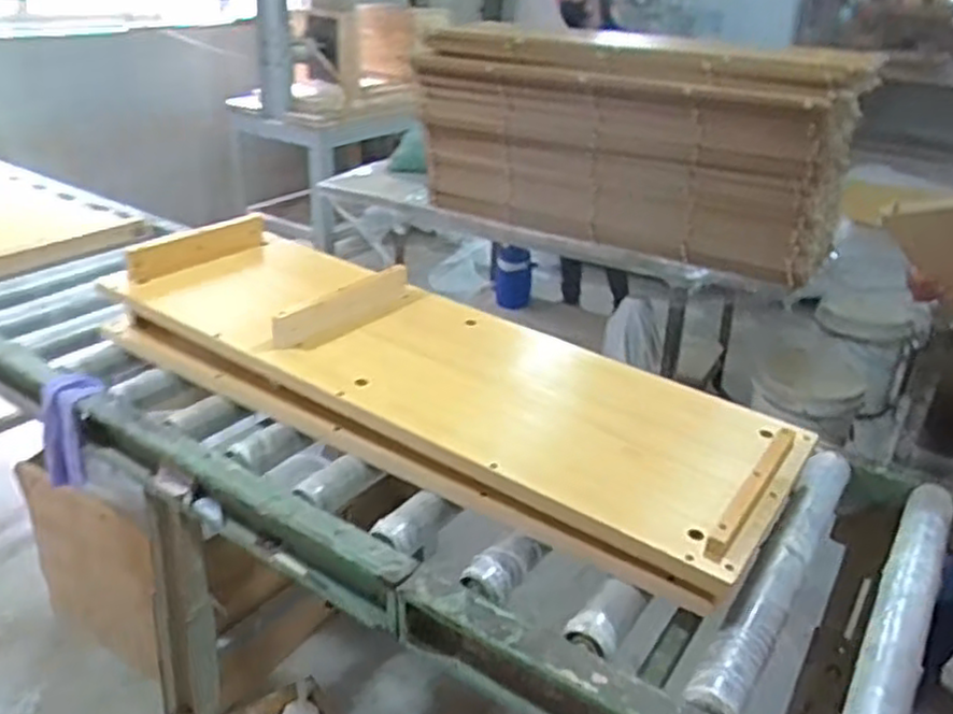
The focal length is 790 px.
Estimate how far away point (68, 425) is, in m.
1.344
